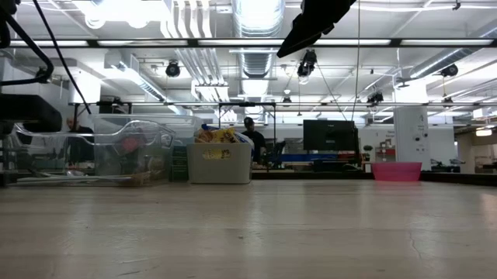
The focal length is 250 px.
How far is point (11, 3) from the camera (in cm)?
23.3
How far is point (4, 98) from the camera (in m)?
0.24
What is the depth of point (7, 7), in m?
0.23
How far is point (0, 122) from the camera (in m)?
0.27
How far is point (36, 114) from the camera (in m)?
0.25
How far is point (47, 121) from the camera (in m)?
0.27
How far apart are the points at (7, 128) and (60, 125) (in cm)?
8.2
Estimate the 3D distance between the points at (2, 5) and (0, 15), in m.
0.02
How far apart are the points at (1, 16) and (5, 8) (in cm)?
1.4
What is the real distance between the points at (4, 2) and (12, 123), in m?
0.16
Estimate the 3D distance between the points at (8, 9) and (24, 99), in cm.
8.5
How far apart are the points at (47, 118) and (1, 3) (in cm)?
10.8
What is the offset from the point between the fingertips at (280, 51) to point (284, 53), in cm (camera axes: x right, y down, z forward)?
1.2, -0.9, 3.8
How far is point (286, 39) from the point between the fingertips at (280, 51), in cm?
4.7
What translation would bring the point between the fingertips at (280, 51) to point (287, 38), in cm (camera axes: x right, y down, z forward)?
0.5, -0.5, -4.7
